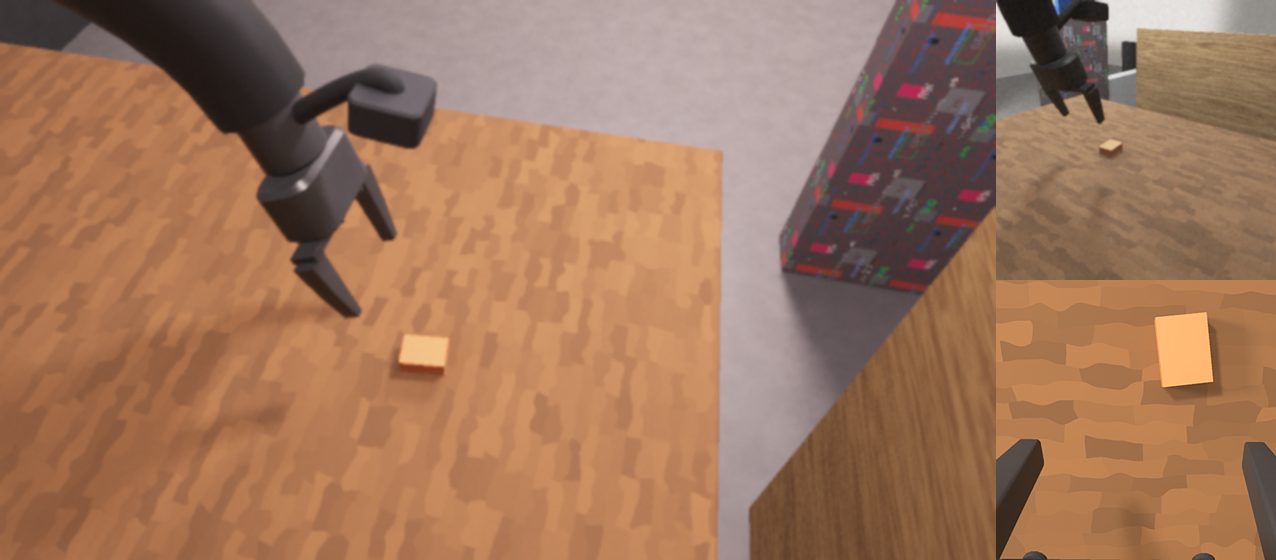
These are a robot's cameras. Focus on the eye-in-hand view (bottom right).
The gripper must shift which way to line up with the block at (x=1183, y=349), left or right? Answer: right
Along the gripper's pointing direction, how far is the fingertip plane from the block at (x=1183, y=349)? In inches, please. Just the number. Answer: 2.7
